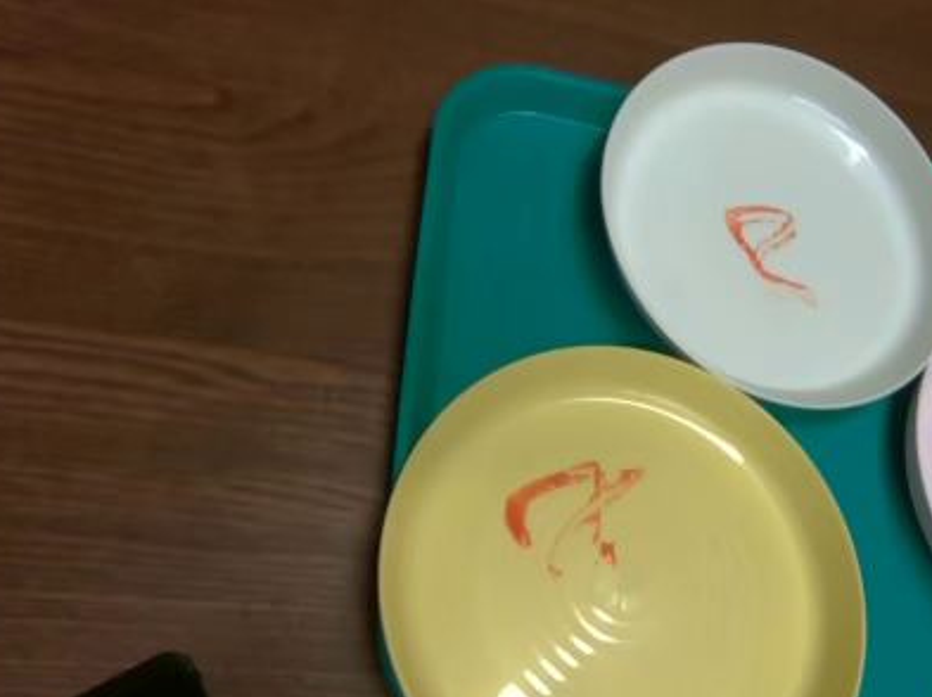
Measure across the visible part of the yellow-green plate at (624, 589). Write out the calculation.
Actual span: about 18.2 cm
Edges: (380, 597), (862, 597)
Span in pixels = 862 - 380 = 482 px
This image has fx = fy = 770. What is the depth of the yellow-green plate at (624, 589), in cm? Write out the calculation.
Depth = focal length * actual span / span in pixels = 770 * 18.2 / 482 = 29.1 cm
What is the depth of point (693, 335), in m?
0.34
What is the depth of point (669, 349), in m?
0.35
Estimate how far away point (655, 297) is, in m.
0.34
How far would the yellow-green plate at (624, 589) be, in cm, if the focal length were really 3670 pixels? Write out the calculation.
Depth = focal length * actual span / span in pixels = 3670 * 18.2 / 482 = 138.6 cm
